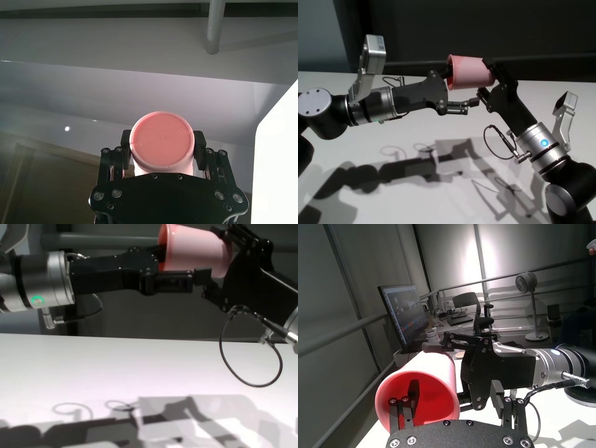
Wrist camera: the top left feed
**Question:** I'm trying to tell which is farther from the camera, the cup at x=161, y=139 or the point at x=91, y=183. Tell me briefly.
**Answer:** The point at x=91, y=183 is the more distant one.

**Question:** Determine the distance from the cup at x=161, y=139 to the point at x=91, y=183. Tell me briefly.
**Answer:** approx 1035 mm

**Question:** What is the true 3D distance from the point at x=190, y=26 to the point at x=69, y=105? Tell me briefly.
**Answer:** Around 837 mm, point to point.

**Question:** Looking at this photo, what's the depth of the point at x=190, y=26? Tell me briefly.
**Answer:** 827 mm or so.

